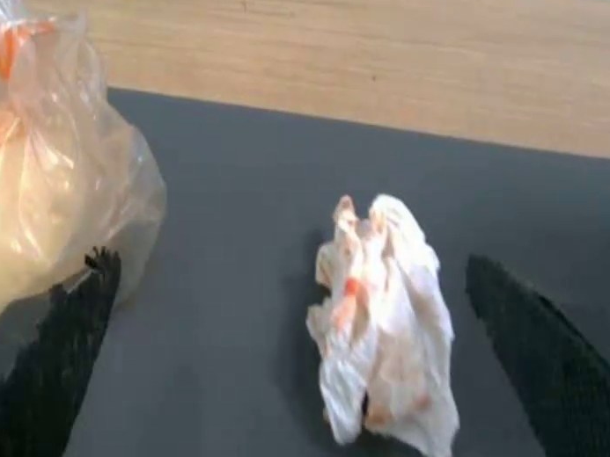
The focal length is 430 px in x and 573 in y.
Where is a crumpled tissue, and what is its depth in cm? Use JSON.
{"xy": [386, 324], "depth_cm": 12.0}
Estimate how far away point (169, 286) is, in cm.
15.9
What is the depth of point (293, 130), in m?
0.225
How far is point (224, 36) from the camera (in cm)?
28.2
